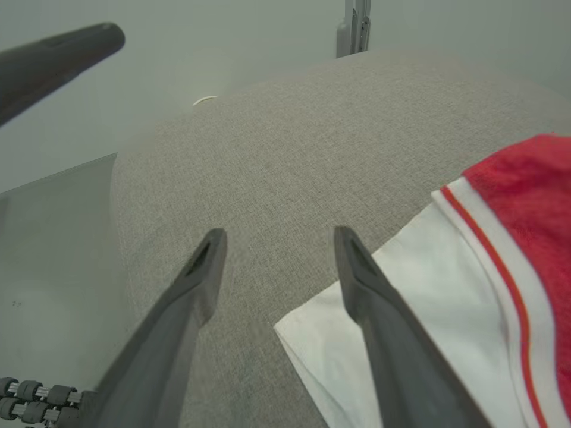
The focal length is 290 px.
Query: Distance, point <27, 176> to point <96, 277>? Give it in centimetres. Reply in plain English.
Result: Best guess: 38.4 cm.
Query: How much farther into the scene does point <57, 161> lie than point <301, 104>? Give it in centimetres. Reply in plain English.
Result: The gap is 38.3 cm.
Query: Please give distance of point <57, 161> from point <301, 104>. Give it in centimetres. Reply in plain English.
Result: About 71.7 cm.
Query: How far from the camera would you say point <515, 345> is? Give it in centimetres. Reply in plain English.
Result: Roughly 14.7 cm.
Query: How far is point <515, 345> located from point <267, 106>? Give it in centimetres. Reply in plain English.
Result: It comes to 30.1 cm.
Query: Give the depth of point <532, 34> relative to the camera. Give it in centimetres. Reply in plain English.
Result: Maybe 55.6 cm.
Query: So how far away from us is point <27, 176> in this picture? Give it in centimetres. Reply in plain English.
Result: About 70.2 cm from the camera.
